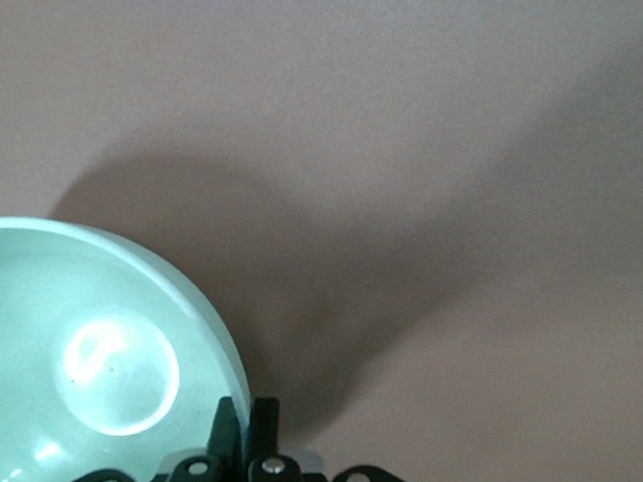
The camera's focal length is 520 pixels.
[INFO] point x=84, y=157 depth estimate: 7 in
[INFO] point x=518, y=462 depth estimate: 8 in
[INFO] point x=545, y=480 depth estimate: 8 in
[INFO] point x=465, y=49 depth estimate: 7 in
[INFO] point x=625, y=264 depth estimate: 7 in
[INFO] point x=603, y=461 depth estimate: 8 in
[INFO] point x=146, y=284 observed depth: 7 in
